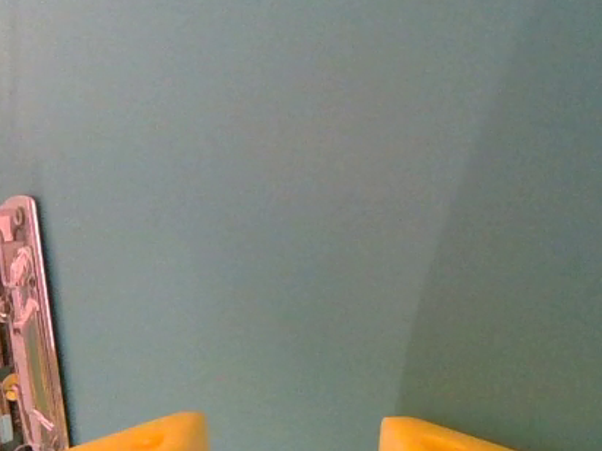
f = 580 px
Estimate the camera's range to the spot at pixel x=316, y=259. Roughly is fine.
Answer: 0.10 metres
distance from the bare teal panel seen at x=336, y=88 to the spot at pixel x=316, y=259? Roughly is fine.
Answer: 0.03 metres
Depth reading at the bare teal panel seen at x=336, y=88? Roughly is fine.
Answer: 0.10 metres
